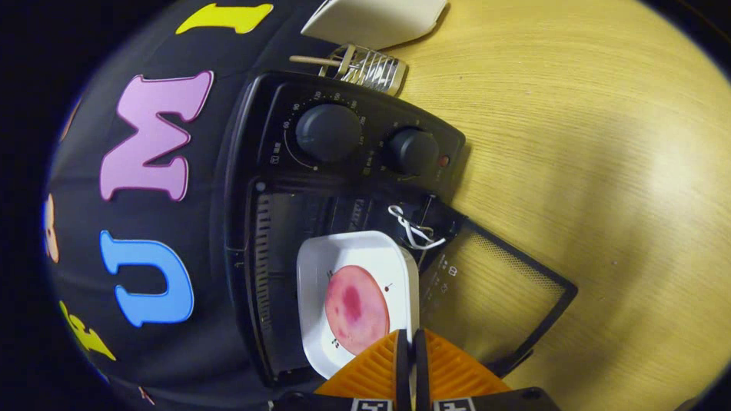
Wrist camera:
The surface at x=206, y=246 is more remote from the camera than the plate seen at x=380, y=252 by four hundred seven millimetres.
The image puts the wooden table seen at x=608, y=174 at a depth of one hundred sixteen millimetres.
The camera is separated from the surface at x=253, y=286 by one hundred fifty-six millimetres.
